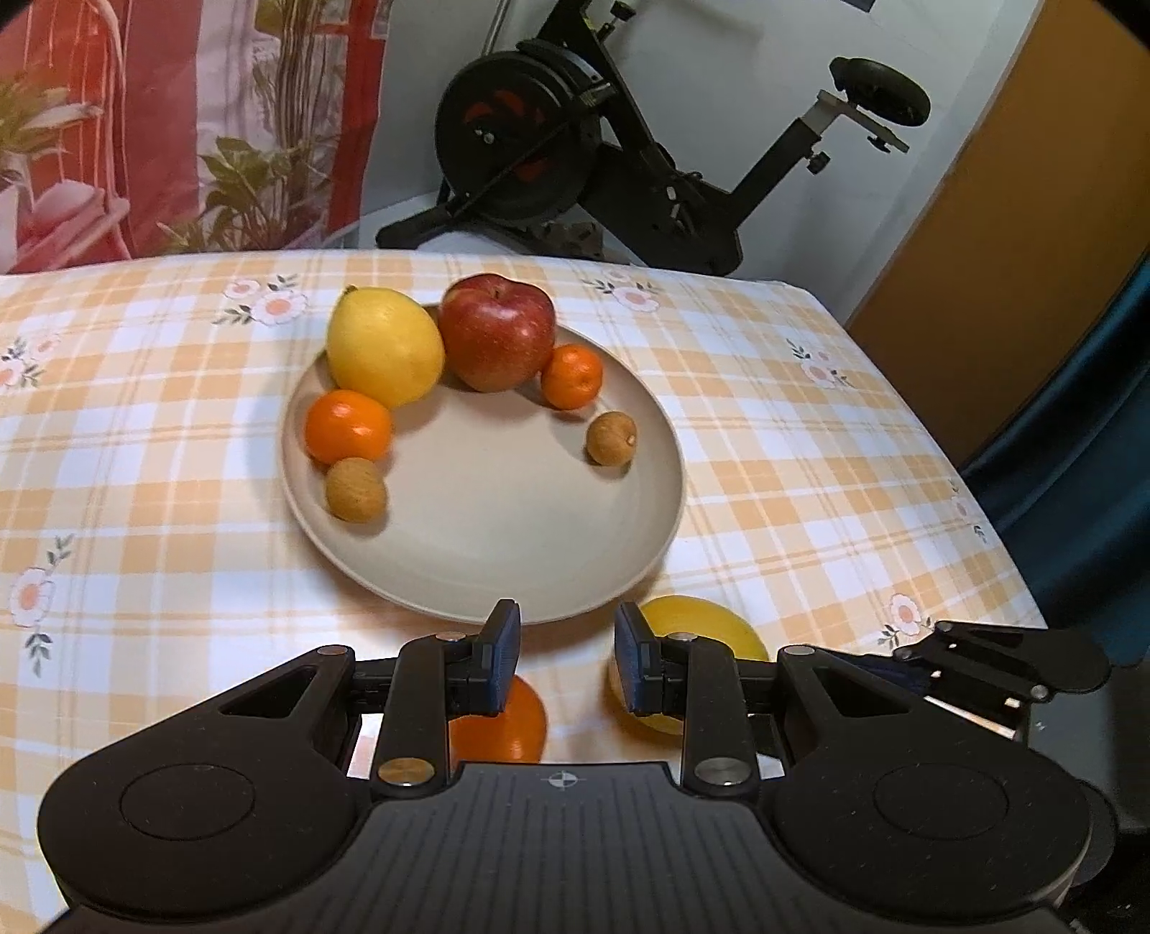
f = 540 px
If air were blown at the lemon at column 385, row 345 from the outside inward toward the photo's middle, which way would the lemon be pushed, right or left?

Right.

To set a sponge in the opposite half of the image from the lemon, should the robot put it in the right or left half?

Right.

